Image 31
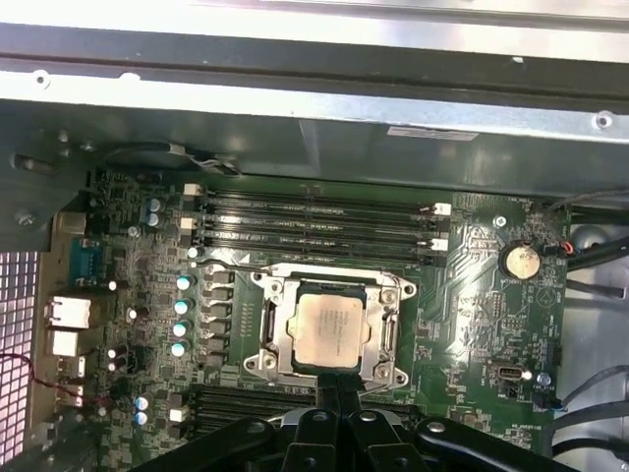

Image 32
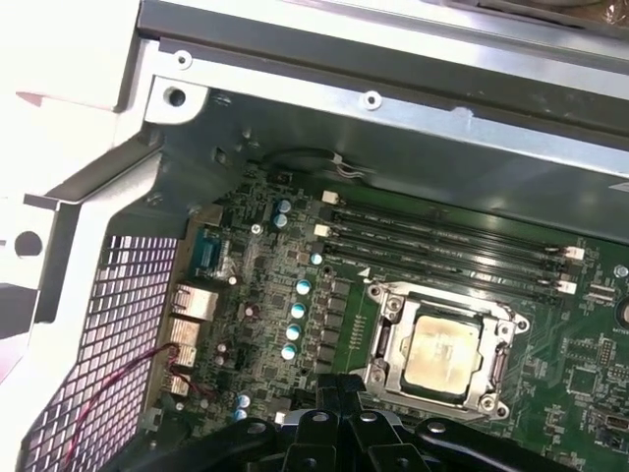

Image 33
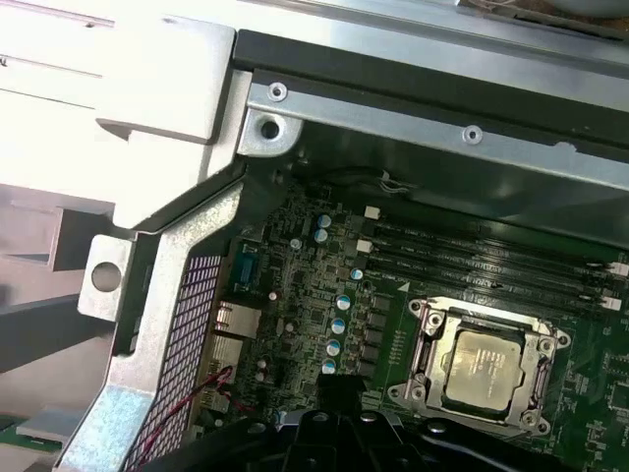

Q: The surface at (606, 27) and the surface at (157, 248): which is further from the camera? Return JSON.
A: {"answer": "surface at (606, 27)"}
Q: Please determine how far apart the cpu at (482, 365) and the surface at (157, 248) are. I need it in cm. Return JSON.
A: {"answer_cm": 20.5}
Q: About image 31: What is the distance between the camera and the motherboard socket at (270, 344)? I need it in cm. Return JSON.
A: {"answer_cm": 24.5}
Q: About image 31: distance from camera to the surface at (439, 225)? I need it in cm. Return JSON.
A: {"answer_cm": 22.5}
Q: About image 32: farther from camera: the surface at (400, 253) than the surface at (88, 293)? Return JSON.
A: {"answer": true}
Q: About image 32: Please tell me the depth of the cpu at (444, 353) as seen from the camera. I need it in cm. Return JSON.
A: {"answer_cm": 23.7}
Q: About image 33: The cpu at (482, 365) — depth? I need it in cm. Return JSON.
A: {"answer_cm": 23.6}
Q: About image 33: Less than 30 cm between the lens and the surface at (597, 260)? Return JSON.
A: {"answer": true}
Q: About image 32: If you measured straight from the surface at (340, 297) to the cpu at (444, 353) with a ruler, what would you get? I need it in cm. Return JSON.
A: {"answer_cm": 7.2}
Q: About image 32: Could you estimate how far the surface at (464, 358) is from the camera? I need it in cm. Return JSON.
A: {"answer_cm": 23.7}
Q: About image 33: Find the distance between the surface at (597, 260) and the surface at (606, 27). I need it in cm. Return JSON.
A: {"answer_cm": 15.7}
